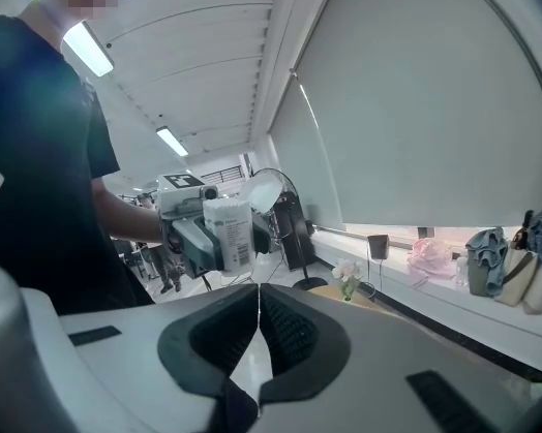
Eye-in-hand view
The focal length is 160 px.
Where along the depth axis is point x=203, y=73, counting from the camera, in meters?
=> 1.420
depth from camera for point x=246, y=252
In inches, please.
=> 5.3
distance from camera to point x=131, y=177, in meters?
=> 3.118
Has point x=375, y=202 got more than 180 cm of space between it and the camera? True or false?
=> false
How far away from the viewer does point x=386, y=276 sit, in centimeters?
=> 102.0
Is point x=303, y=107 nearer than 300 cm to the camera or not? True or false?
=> true
